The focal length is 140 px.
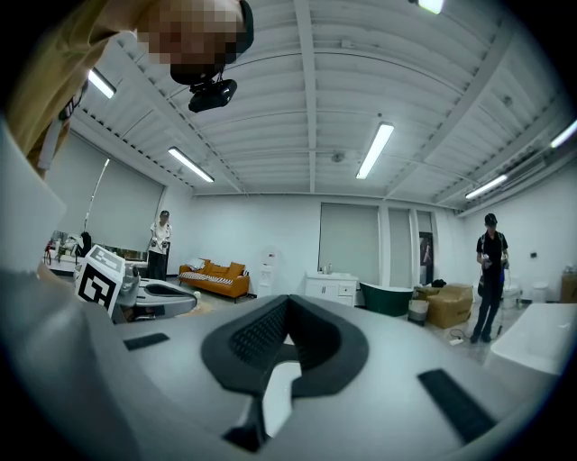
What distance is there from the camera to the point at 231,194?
3538 millimetres

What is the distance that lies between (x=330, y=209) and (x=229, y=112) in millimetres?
2854

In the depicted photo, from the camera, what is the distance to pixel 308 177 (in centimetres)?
288.3

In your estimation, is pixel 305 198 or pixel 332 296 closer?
pixel 332 296

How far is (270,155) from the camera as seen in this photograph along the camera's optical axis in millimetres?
2258

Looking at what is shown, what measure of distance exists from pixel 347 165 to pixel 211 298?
385.6 cm

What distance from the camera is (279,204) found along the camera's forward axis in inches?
134.09

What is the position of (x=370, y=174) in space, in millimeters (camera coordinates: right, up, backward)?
(1672, 1131, -2461)

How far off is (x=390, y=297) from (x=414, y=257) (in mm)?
1559

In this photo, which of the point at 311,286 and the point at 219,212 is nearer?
the point at 311,286

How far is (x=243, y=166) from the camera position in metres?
2.600

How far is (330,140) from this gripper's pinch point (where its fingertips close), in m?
2.297

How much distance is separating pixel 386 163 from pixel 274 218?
2677mm

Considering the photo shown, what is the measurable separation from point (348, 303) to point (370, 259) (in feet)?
4.100

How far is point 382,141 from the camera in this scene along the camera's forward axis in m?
1.282

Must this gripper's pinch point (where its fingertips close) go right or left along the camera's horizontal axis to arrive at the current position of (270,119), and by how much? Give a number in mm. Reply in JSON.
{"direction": "left", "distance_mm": 244}

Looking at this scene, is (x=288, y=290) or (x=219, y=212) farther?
(x=219, y=212)

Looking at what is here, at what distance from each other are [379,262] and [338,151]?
8.779 feet

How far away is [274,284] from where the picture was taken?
118.55 inches

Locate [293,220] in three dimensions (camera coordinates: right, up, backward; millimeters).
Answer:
(109, 212, -3271)

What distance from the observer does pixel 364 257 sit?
296.7 cm

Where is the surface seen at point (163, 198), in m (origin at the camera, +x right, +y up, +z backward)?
(-3.380, 0.822, -2.868)

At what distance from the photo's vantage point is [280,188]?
10.838 ft

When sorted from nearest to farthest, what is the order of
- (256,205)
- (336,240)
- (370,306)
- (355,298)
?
(370,306)
(355,298)
(336,240)
(256,205)

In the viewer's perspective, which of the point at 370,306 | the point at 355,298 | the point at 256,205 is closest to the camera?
the point at 370,306

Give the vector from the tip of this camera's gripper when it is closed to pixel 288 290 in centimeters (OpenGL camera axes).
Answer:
(0.7, -134.2, -282.5)

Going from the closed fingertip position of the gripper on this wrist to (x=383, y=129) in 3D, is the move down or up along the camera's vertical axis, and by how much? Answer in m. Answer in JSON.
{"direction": "up", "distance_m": 1.153}
